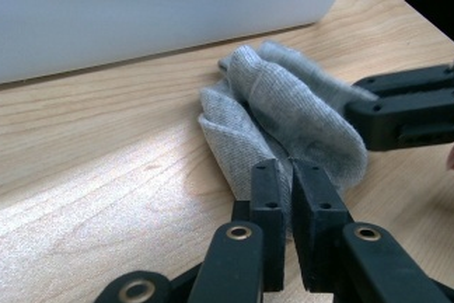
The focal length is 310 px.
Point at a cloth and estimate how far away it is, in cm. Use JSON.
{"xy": [273, 104], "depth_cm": 10.2}
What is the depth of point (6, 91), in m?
0.112
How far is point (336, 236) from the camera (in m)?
0.072
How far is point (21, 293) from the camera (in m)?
0.081
